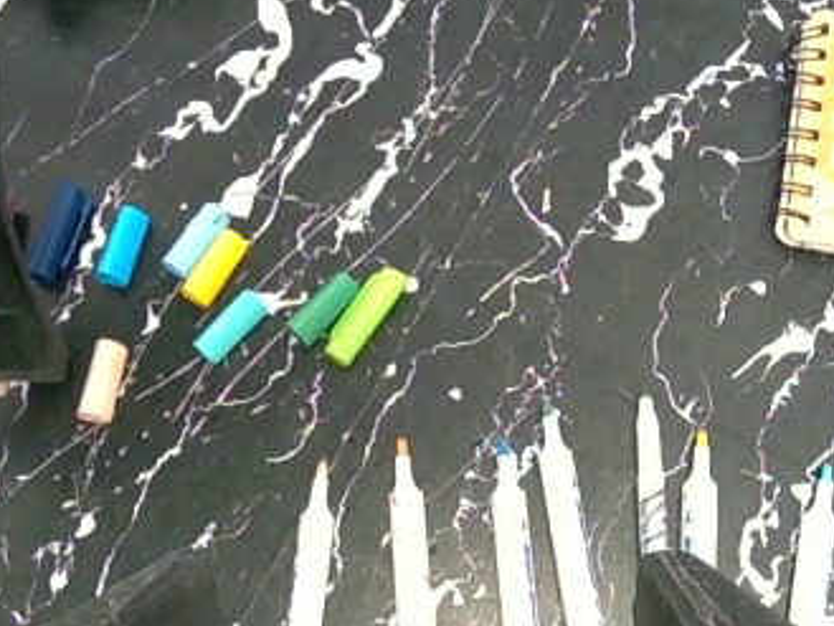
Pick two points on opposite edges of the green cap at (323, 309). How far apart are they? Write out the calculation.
True size ≈ 3.1 cm
Edge pixels: (296, 337), (353, 279)
Size in pixels = √((353 − 296)² + (337 − 279)²) = 81 px
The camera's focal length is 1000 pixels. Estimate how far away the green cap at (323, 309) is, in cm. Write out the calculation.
Distance = focal length × true size ÷ size in pixels = 1000 × 3.1 ÷ 81 = 38.3 cm
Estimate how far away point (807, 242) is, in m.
0.385
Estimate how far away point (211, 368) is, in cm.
38.5
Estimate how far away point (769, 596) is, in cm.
35.9
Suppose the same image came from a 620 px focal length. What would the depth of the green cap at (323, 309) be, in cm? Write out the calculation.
Distance = focal length × true size ÷ size in pixels = 620 × 3.1 ÷ 81 = 23.7 cm
